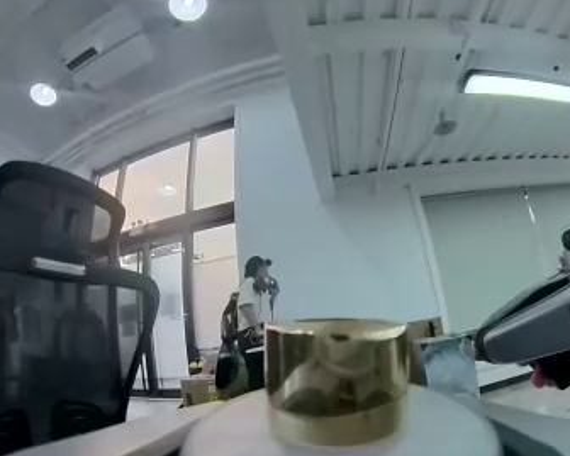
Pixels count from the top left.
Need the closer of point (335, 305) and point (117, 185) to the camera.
point (335, 305)
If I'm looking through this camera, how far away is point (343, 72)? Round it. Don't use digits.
one hundred ninety centimetres
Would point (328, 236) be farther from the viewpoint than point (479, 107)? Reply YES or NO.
YES
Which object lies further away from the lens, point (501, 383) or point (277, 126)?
point (277, 126)
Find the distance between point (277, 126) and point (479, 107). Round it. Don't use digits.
two hundred seventy-five centimetres
